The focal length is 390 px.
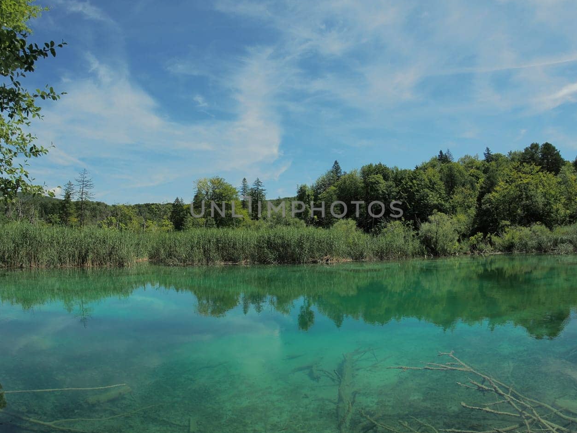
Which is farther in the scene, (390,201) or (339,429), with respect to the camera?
(390,201)

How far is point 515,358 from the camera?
596cm

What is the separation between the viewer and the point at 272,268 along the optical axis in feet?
65.7

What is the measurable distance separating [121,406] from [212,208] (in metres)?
38.1

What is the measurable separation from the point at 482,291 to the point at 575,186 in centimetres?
3042

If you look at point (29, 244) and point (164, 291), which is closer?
point (164, 291)

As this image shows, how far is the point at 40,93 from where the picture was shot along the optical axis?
3619mm

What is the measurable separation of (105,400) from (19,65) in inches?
151

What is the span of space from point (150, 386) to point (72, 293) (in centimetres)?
903

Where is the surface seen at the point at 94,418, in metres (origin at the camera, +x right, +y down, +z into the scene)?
(-2.10, 2.20, 4.32)

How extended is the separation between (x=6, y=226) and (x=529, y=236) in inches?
1274

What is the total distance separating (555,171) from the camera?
5067 centimetres

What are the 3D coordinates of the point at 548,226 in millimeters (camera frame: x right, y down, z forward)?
(20898, 774, 30851)

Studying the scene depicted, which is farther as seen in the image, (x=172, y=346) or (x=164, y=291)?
(x=164, y=291)

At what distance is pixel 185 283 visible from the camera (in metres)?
15.3

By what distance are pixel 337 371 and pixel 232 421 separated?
1.98 m

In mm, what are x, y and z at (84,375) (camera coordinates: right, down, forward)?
(-2916, 2264, 5669)

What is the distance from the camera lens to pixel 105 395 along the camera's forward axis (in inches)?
194

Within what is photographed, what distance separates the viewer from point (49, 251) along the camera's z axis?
1895cm

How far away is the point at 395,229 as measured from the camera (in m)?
27.4

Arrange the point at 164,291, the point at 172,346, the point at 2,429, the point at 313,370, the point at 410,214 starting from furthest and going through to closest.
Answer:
1. the point at 410,214
2. the point at 164,291
3. the point at 172,346
4. the point at 313,370
5. the point at 2,429

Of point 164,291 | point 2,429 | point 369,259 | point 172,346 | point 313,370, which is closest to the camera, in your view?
point 2,429

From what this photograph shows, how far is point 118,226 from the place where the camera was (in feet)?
102
